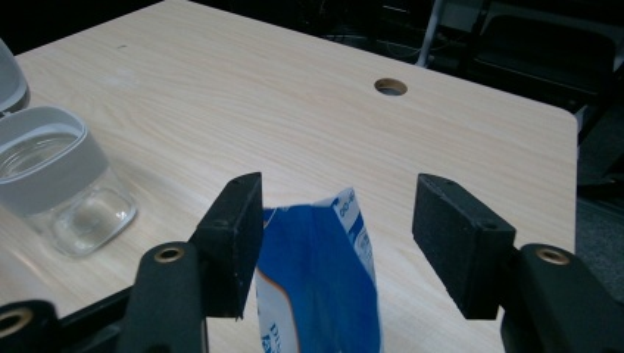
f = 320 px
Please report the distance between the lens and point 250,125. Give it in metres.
0.407 metres
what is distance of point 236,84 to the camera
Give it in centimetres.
47.1 centimetres
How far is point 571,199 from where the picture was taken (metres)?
0.341 metres
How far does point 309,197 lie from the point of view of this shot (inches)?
13.0 inches
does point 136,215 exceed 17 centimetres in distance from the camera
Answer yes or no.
Yes
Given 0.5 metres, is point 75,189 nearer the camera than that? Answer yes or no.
Yes
